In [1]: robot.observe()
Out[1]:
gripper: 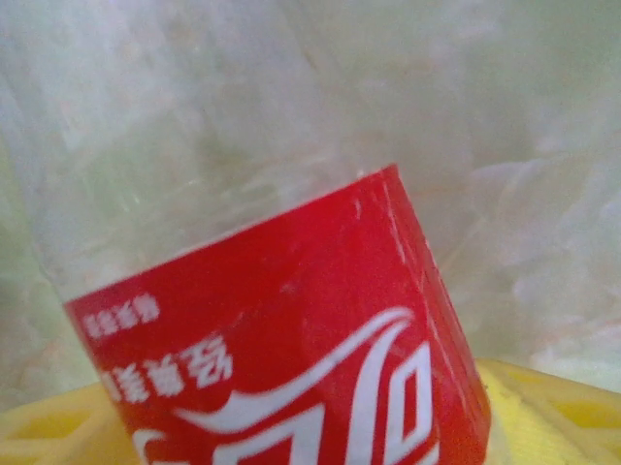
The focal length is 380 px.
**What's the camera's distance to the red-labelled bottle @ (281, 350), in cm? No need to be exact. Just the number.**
6

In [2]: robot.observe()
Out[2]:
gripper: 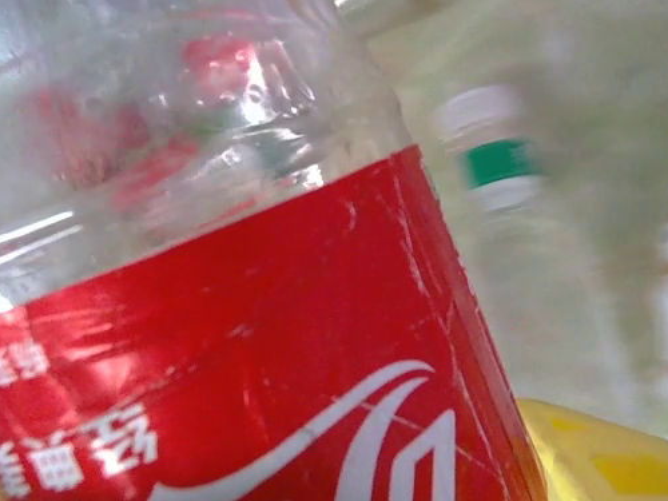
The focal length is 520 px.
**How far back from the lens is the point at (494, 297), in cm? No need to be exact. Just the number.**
26

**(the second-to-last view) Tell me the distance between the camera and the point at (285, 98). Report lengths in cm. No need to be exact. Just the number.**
10

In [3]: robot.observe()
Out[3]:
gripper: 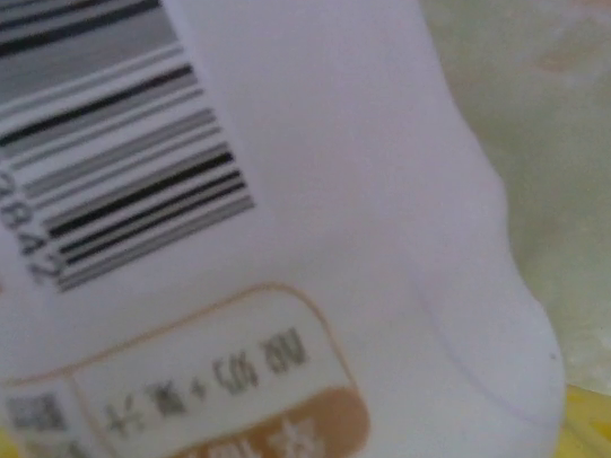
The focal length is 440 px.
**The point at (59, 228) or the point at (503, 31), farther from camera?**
point at (503, 31)

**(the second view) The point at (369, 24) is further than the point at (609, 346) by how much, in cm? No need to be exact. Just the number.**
9

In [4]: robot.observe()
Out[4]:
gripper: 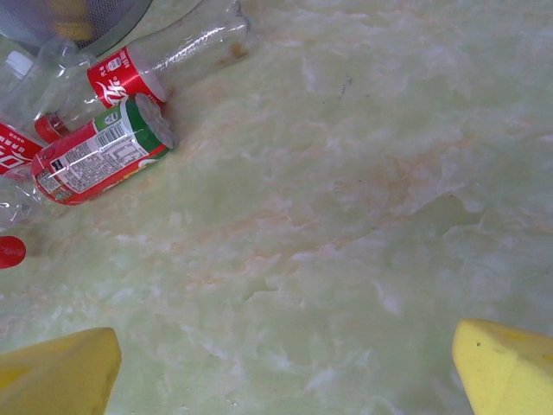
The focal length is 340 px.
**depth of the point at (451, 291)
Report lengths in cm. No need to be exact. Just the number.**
23

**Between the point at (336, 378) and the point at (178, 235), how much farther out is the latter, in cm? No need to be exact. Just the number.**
7

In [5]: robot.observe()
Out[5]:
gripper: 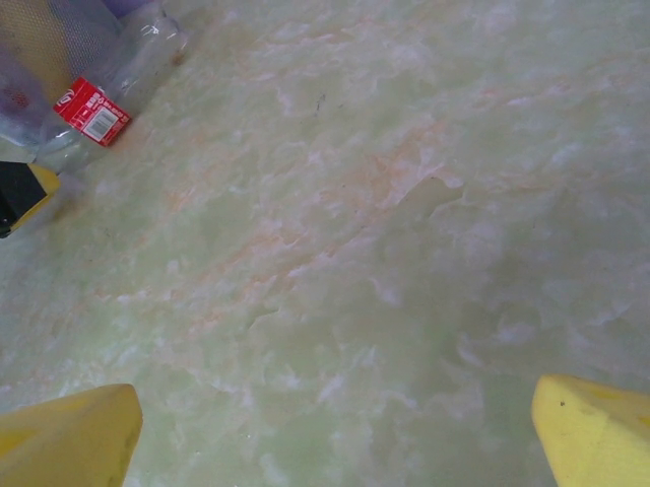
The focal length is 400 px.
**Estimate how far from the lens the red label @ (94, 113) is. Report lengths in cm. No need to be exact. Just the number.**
42

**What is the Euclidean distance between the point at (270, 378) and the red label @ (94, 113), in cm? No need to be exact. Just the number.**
34

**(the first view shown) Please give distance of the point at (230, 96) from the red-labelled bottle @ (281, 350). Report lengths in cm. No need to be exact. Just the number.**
7

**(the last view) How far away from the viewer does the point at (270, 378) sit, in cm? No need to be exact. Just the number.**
28

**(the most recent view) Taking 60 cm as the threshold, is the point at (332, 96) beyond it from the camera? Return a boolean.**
false

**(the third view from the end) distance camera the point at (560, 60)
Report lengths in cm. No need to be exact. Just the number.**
8

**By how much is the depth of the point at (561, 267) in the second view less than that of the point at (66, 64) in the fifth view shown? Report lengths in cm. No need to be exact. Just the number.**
19

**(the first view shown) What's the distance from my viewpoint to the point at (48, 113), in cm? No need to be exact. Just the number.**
11

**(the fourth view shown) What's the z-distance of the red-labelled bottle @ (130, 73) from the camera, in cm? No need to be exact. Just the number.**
31

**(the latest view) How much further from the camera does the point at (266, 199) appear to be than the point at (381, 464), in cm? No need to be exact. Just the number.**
11

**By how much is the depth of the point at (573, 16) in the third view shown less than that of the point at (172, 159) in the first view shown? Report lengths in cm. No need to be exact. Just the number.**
2

